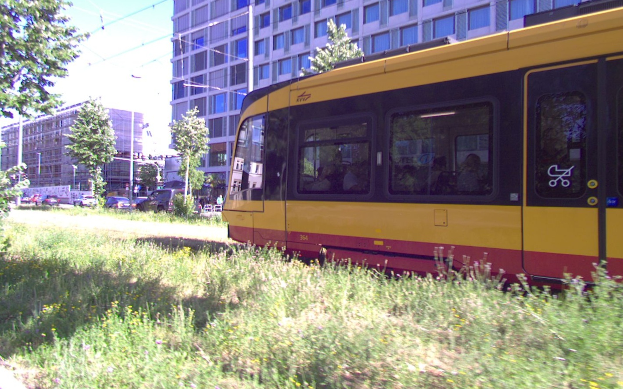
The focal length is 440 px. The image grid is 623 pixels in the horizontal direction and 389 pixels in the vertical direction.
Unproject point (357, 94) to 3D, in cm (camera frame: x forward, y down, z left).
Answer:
(662, -146, -70)

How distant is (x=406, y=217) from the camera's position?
612 centimetres

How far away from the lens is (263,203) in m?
7.77

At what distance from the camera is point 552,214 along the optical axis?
5045 millimetres

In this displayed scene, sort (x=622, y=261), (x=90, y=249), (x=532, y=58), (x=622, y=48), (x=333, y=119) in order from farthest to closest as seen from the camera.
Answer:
(x=90, y=249) > (x=333, y=119) > (x=532, y=58) > (x=622, y=48) > (x=622, y=261)

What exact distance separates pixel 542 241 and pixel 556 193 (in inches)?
21.6

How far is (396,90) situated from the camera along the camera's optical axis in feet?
20.3

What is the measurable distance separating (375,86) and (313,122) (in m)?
1.21

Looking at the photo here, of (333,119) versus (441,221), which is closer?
(441,221)

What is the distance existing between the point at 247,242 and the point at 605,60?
19.2 feet

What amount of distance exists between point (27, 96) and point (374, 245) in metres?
6.62

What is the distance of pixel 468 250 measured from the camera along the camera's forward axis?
18.5 ft

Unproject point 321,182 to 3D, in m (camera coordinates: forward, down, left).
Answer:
(7.04, -0.19, -0.16)

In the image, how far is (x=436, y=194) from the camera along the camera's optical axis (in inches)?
232

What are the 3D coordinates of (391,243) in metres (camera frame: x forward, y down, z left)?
(6.28, 0.67, -1.12)

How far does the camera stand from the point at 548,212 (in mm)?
5074

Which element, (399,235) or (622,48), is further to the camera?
(399,235)

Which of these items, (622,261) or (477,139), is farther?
(477,139)

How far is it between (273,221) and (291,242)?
0.47m

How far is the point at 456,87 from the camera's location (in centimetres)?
571

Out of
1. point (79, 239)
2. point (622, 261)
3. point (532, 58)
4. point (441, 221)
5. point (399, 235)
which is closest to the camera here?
point (622, 261)

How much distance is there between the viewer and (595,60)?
15.9ft

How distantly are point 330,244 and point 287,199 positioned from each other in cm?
114
